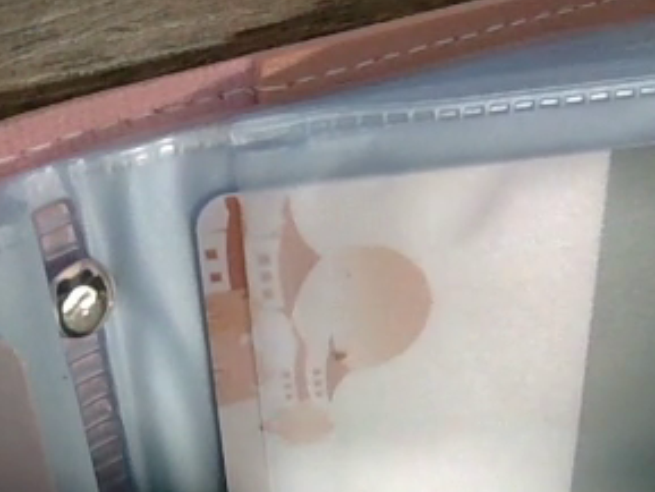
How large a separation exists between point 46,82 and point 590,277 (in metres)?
0.052

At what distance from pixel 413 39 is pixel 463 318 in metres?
0.026

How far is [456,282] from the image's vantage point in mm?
84

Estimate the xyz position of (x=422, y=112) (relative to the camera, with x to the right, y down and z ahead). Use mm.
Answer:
(8, -11, 76)

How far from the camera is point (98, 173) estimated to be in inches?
2.70

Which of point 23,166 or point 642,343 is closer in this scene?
point 23,166

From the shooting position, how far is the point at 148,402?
7.9cm

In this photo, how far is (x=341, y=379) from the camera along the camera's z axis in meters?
0.085

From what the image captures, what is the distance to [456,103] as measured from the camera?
76mm

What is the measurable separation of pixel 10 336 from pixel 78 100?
2.0cm

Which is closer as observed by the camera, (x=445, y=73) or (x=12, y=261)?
(x=12, y=261)

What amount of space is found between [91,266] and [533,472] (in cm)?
5.3

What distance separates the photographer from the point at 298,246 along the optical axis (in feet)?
0.254

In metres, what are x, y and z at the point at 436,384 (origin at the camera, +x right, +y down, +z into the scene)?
(0.010, 0.014, 0.089)

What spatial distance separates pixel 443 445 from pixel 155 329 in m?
0.034

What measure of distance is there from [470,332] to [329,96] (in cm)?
2.7

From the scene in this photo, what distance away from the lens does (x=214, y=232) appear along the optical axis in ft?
0.244

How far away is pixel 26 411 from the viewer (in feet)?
0.202

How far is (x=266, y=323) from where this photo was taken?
0.261ft

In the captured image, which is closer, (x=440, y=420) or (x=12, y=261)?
(x=12, y=261)

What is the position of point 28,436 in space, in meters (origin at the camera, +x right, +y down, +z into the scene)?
(-0.022, 0.014, 0.062)
